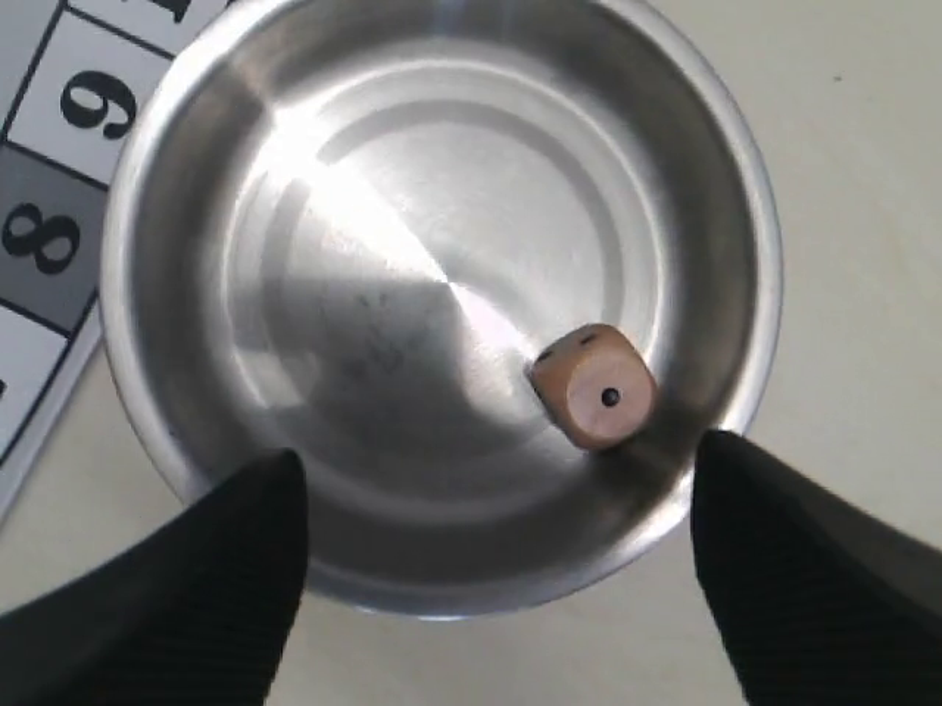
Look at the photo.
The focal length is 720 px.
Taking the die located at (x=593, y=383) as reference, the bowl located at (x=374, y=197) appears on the left side in the photo.
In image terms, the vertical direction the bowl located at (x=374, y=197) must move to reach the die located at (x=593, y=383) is down.
